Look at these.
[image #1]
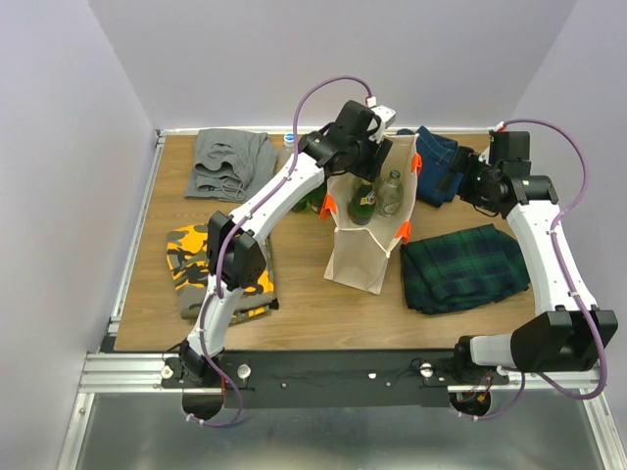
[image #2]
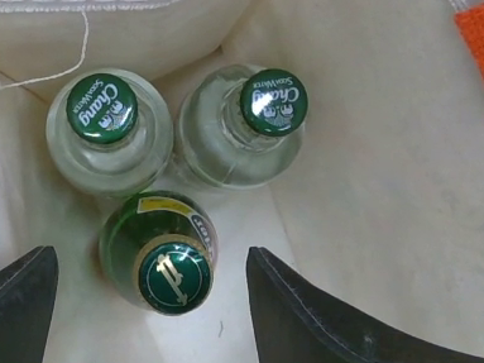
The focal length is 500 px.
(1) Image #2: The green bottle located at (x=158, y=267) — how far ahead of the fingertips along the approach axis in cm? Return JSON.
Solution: {"value_cm": 0.8}
